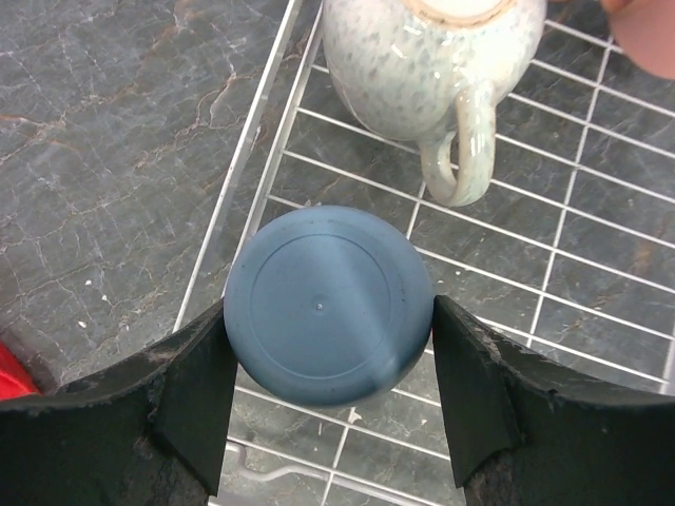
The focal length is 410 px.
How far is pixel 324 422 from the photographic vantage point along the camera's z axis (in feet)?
0.87

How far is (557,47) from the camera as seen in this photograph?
0.29m

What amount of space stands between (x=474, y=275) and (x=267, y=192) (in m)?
0.15

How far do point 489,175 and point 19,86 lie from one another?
0.979 ft

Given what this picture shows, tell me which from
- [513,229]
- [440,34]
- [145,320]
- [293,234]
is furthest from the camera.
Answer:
[513,229]

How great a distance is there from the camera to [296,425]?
0.865ft

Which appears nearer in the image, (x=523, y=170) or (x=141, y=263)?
(x=141, y=263)

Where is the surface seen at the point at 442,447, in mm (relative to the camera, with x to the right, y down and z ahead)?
(64, 128, 268)

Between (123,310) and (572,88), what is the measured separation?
343 mm

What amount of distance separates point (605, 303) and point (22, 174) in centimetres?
39.9

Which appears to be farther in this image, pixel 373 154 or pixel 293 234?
pixel 373 154

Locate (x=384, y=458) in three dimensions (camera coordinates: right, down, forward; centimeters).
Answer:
(2.6, 13.4, 26.6)

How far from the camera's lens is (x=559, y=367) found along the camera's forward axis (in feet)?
0.28

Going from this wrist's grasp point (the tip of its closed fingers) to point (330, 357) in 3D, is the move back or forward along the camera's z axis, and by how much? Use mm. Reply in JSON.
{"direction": "back", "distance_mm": 51}

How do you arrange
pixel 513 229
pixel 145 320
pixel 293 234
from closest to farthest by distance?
pixel 293 234
pixel 145 320
pixel 513 229

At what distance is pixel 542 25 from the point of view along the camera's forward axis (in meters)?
0.17

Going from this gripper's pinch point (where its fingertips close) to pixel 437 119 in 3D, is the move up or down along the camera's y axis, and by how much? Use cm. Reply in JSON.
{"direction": "up", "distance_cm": 7.6}

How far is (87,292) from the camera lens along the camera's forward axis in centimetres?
26.1

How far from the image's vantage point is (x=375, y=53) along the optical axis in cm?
15.9

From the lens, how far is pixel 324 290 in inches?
3.92

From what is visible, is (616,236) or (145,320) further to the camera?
(616,236)

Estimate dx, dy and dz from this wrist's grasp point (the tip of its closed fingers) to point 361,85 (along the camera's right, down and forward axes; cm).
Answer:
(1.0, -9.0, 2.4)

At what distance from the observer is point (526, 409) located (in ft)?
0.24

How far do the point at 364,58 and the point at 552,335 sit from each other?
0.22m

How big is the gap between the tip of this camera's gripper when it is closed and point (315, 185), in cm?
14.2

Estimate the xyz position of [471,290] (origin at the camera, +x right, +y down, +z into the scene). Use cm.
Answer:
(8.6, 2.6, 27.7)

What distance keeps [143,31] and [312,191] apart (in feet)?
0.52
